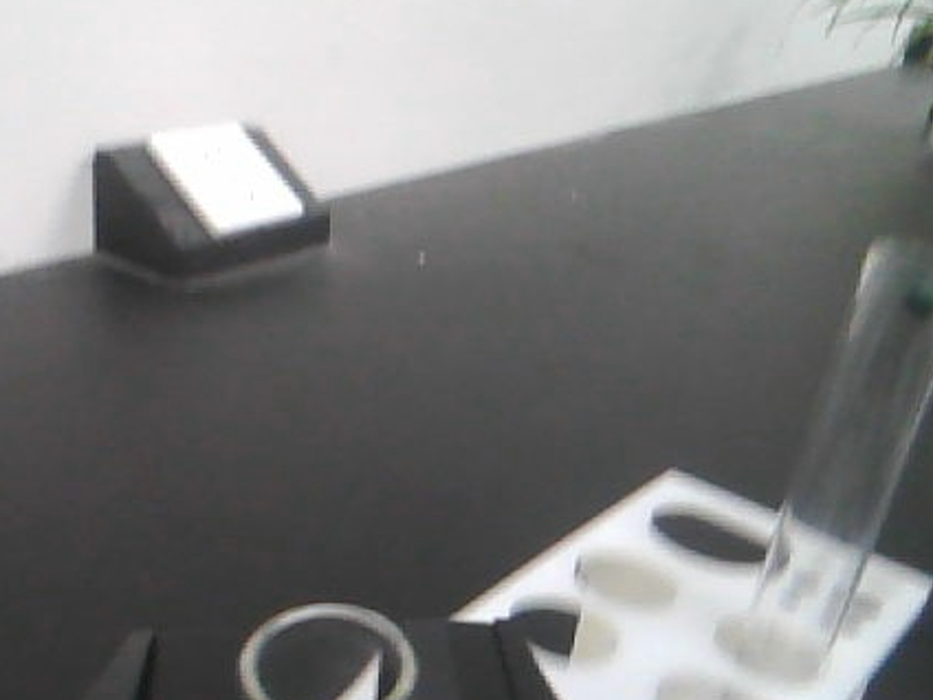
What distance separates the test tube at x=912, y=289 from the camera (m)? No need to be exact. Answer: 0.19 m
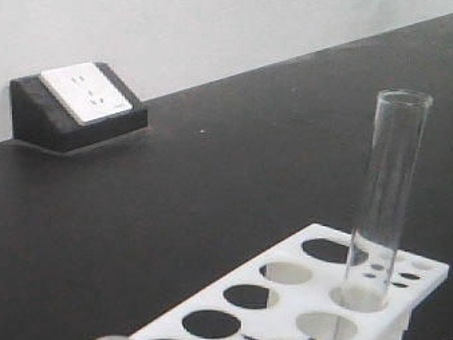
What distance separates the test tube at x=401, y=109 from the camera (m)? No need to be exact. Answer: 0.23 m
